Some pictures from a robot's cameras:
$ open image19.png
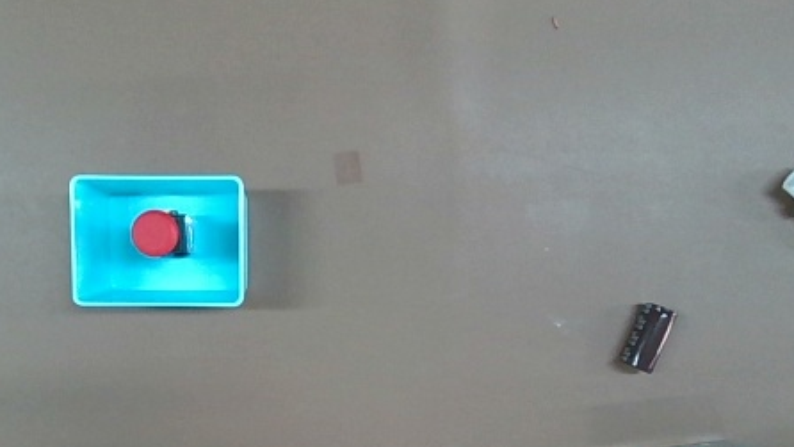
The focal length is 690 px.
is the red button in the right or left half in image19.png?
left
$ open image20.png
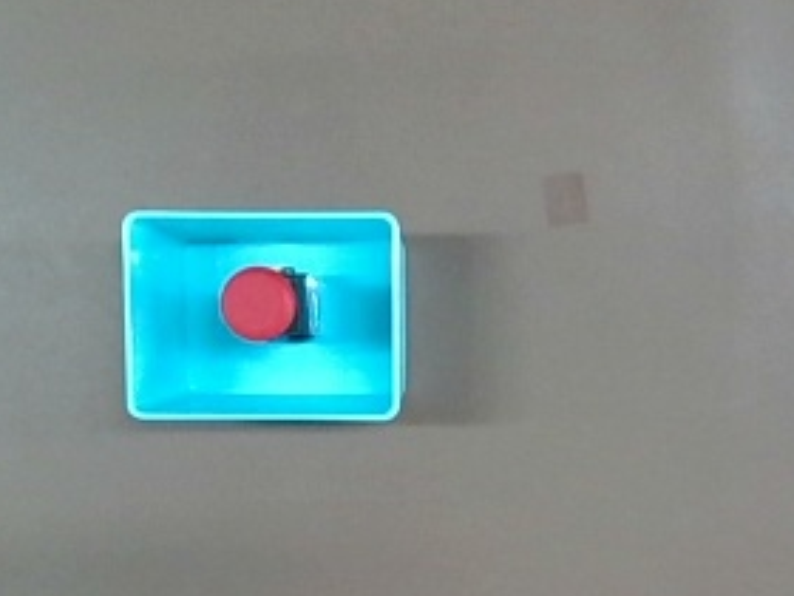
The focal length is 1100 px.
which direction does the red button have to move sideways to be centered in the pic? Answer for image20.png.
right
